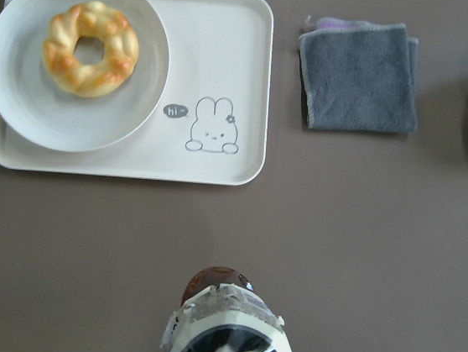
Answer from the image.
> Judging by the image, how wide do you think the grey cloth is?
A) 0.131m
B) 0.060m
A
